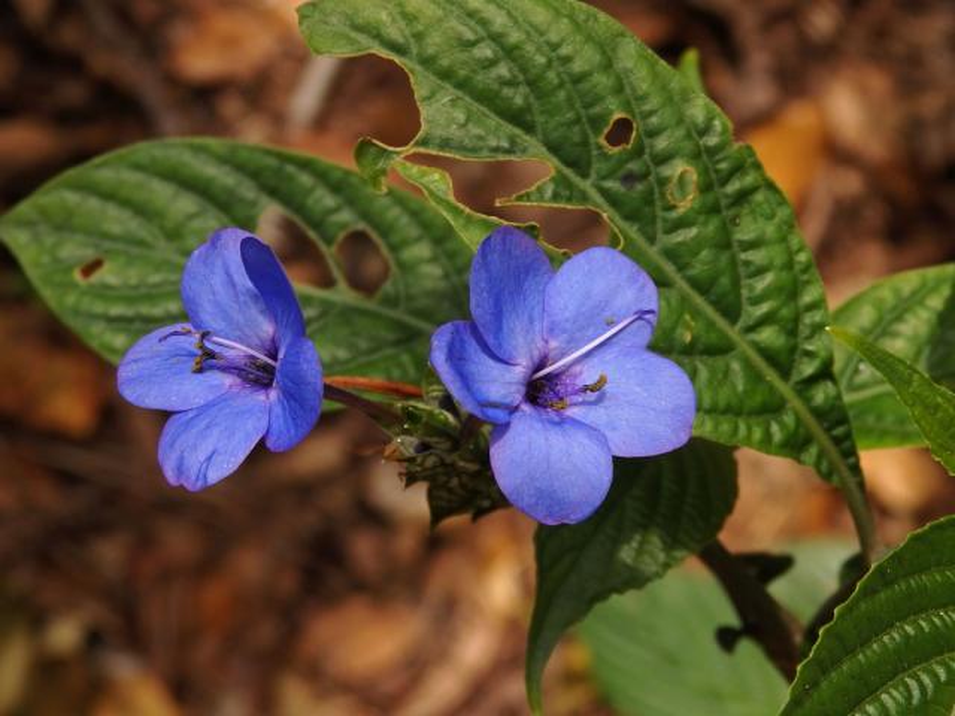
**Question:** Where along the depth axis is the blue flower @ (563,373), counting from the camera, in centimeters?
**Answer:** 22.6

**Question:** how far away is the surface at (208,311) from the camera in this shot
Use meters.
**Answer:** 0.226

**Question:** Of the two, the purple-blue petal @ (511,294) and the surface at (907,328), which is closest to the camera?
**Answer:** purple-blue petal @ (511,294)

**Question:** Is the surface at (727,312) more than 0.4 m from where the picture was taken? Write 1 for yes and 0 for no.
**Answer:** 0

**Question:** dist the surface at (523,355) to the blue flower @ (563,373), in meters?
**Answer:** 0.007

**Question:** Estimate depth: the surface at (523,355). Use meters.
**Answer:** 0.222

